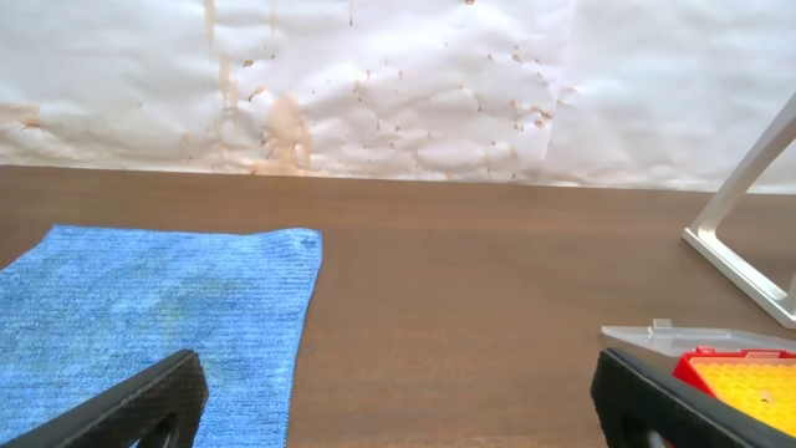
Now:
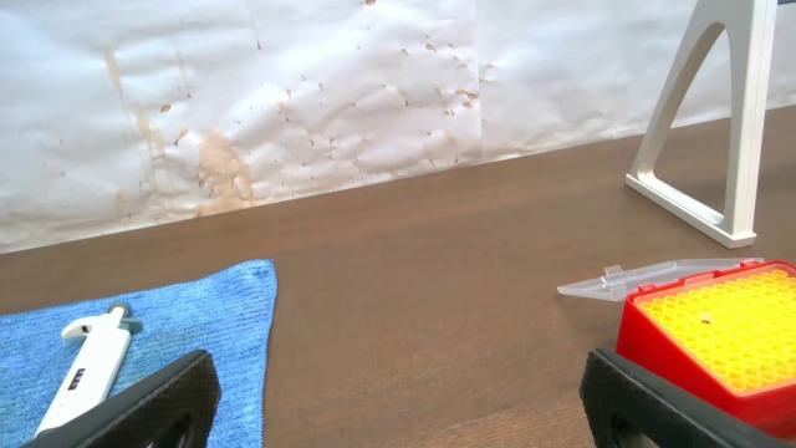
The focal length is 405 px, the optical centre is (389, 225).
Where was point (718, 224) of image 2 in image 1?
[778, 301]
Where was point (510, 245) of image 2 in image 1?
[557, 273]
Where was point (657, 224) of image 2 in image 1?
[713, 288]
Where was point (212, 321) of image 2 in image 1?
[255, 278]
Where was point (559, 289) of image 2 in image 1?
[602, 329]
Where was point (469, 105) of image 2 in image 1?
[540, 124]
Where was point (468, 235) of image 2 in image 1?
[515, 253]
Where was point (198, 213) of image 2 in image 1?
[253, 170]
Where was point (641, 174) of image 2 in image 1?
[702, 232]
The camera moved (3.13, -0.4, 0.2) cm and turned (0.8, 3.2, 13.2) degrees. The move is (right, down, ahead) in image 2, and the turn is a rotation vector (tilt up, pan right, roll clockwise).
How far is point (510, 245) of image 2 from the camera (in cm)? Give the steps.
Match in image 1: (557, 273)
Lens distortion: small
Corrected for the turn = (557, 273) rotated by (-0.8, -3.2, -13.2) degrees = (538, 241)
Parallax in x = 538 - 510 = 28 px
Pixels from centre = 538 - 389 = 149 px
Depth = (focal length * move right - pixels from centre * move ahead) / parallax = (405 * 3.13 - 149 * 0.2) / 28 = (1267.65 - 29.8) / 28 = 1237.85 / 28 = 44.2 cm
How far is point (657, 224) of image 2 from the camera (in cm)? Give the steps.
Match in image 1: (713, 288)
Lens distortion: small
Corrected for the turn = (713, 288) rotated by (-0.8, -3.2, -13.2) degrees = (684, 221)
Parallax in x = 684 - 657 = 27 px
Pixels from centre = 684 - 389 = 295 px
Depth = (focal length * move right - pixels from centre * move ahead) / parallax = (405 * 3.13 - 295 * 0.2) / 27 = (1267.65 - 59) / 27 = 1208.65 / 27 = 44.8 cm
